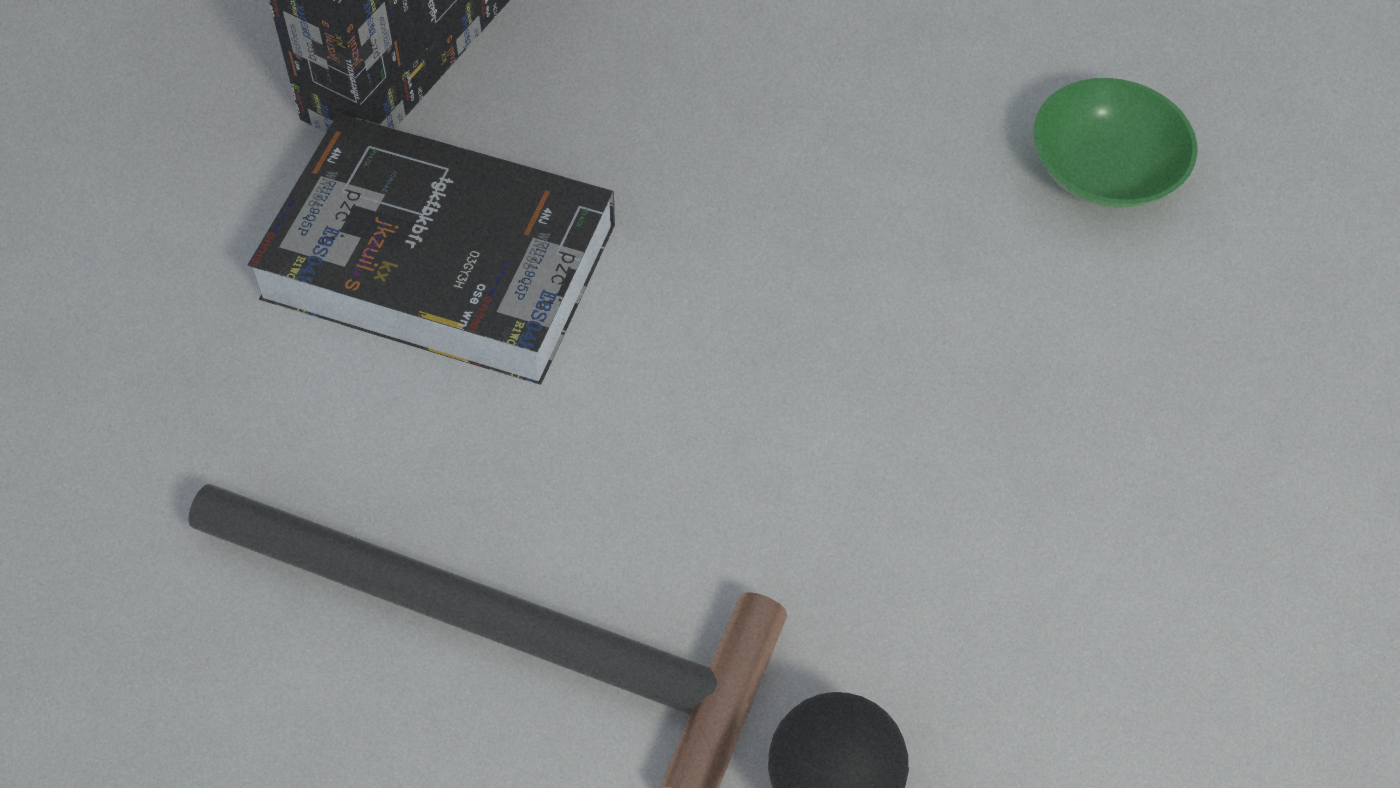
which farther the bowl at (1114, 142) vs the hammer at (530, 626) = bowl
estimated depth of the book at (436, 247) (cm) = 98.5
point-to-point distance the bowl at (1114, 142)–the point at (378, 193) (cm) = 44.8
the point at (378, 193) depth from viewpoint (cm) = 100.5
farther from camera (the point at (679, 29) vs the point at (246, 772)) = point at (679, 29)
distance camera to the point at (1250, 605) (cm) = 91.4
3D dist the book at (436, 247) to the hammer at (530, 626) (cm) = 23.8
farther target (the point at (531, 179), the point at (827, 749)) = point at (531, 179)
